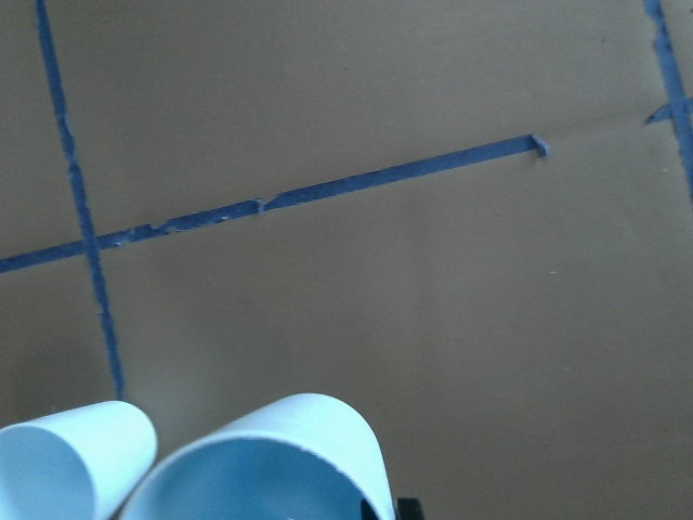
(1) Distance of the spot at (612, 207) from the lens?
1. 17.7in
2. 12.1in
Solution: 2.
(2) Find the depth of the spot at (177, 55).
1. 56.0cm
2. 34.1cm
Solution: 2.
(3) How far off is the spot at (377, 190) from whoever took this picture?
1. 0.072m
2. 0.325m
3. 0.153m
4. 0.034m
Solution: 2.
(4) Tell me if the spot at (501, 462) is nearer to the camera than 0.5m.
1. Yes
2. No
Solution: 1.
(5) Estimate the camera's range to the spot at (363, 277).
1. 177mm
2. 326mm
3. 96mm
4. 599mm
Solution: 2.
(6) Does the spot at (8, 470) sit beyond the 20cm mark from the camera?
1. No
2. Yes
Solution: 2.
